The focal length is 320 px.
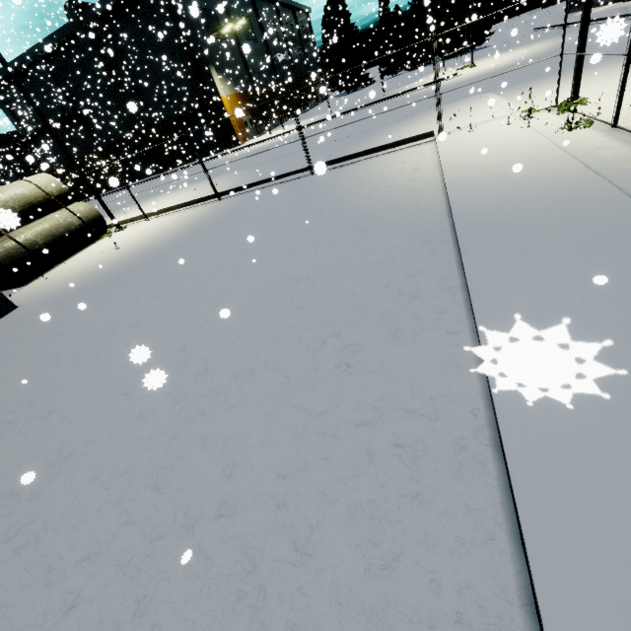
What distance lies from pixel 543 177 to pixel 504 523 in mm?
6660

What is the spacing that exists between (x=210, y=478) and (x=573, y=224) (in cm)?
610

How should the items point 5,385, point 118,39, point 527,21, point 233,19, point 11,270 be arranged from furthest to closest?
point 527,21
point 233,19
point 118,39
point 11,270
point 5,385

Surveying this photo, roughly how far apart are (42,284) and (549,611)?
17.2 m

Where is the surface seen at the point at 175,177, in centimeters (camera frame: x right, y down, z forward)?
(-252, -247, 566)

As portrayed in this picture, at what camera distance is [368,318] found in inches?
187

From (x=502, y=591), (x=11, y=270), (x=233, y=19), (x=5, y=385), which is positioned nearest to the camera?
(x=502, y=591)

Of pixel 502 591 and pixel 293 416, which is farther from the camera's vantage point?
pixel 293 416

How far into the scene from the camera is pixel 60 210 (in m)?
16.1

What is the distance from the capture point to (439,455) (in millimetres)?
2879

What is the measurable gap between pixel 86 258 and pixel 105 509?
14.4 m

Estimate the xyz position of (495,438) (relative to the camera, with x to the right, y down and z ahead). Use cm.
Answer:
(162, 111, 284)

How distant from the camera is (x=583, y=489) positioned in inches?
88.9

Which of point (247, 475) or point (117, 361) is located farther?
point (117, 361)

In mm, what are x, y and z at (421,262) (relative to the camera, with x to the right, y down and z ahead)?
(1857, -924, 5527)

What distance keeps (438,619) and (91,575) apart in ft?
10.2

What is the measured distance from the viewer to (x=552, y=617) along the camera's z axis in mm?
1827

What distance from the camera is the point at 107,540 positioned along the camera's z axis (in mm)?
3211

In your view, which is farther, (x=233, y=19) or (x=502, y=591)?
(x=233, y=19)

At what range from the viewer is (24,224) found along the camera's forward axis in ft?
49.3

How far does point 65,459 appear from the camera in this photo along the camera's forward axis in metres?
4.36

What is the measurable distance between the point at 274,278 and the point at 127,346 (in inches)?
130

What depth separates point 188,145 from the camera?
39.5 m
